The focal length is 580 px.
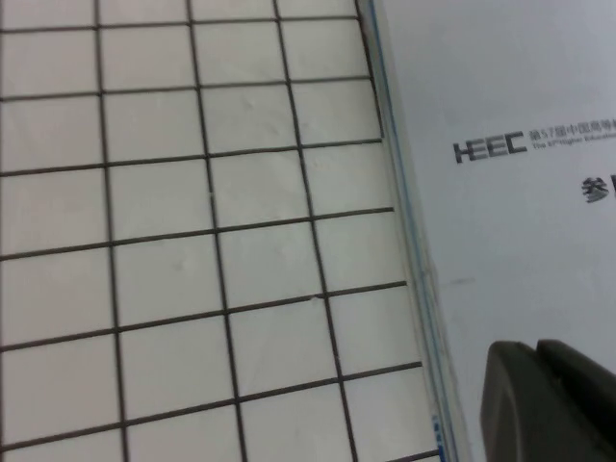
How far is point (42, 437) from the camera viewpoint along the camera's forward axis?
10.02 inches

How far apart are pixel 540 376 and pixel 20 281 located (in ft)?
0.817

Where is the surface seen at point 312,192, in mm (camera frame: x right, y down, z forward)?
(4, -26, 317)

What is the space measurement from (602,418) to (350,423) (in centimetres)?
20.6

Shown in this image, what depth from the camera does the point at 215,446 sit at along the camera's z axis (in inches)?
10.46

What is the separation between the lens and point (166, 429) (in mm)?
264

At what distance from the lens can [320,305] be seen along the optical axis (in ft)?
0.972

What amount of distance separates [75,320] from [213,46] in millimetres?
172

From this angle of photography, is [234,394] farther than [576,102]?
No

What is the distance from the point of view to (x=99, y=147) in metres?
0.305

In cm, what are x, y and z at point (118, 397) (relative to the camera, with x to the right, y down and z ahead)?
(-8.4, 7.2, 26.5)

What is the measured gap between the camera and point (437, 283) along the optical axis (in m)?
0.311

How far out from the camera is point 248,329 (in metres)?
0.286

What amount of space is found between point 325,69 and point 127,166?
0.129 metres

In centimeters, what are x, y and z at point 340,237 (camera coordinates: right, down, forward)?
(1.9, -0.1, 31.1)

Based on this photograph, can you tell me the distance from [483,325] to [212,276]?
0.144 metres

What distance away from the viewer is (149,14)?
33.9cm

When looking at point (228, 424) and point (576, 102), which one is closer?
point (228, 424)

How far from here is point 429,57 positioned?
363mm

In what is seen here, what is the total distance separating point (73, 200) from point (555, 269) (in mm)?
260
